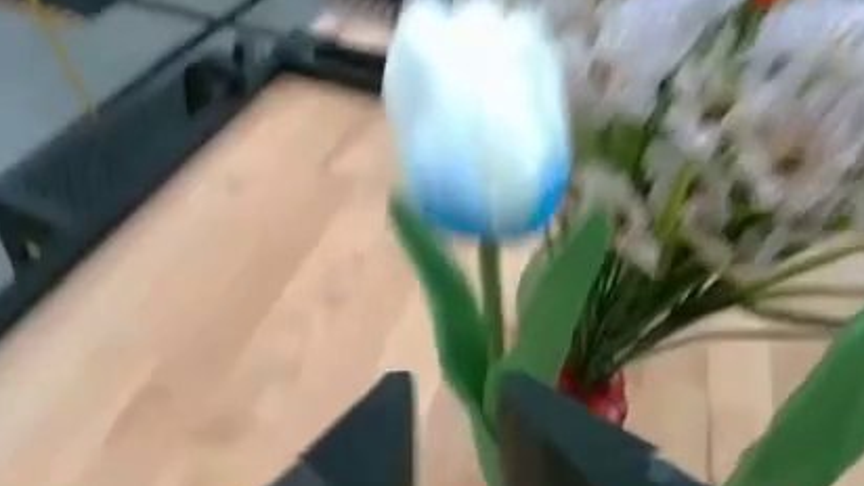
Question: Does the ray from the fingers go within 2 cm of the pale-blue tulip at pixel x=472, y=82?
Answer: No.

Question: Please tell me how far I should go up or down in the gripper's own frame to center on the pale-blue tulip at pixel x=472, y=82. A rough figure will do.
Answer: 5 cm up.

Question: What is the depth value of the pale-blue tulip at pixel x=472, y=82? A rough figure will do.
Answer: 13 cm.

